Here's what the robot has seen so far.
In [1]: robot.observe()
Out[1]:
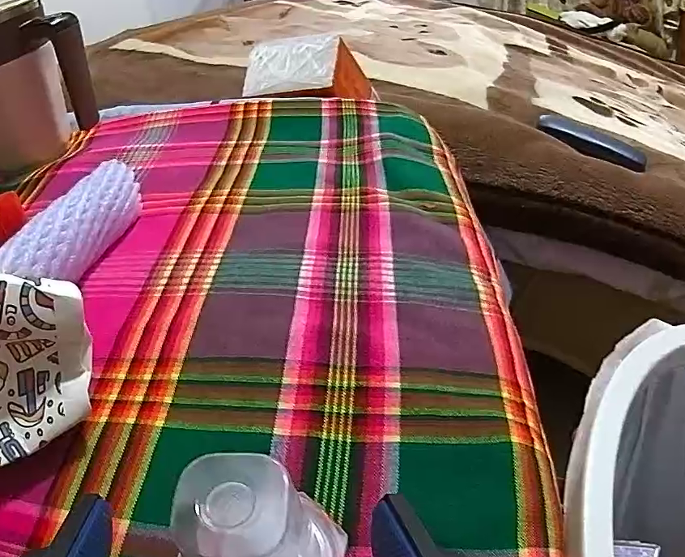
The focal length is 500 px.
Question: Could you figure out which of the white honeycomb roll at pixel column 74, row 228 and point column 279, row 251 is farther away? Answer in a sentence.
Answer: Between the white honeycomb roll at pixel column 74, row 228 and point column 279, row 251, the one lying at greater depth is point column 279, row 251.

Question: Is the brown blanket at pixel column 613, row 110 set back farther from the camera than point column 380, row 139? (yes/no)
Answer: yes

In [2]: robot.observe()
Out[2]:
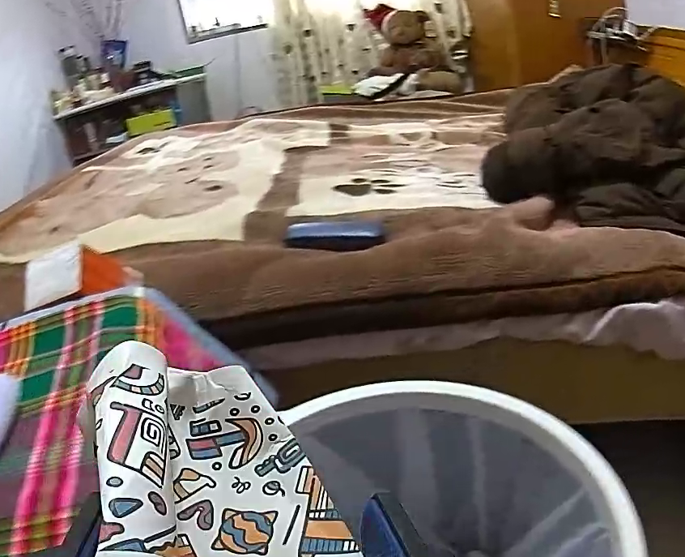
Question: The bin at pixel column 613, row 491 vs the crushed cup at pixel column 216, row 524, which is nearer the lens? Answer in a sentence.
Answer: Between the bin at pixel column 613, row 491 and the crushed cup at pixel column 216, row 524, the one that comes first in depth is the crushed cup.

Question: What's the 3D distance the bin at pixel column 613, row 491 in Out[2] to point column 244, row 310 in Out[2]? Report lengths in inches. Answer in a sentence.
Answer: Measured in 3D, the distance from the bin at pixel column 613, row 491 in Out[2] to point column 244, row 310 in Out[2] is 17.7 inches.

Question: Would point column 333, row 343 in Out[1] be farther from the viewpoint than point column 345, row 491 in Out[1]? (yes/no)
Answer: yes

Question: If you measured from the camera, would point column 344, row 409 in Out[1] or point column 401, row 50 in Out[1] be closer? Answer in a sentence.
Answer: Of point column 344, row 409 in Out[1] and point column 401, row 50 in Out[1], the camera is closer to point column 344, row 409 in Out[1].

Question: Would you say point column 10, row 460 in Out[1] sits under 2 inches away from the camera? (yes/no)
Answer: no

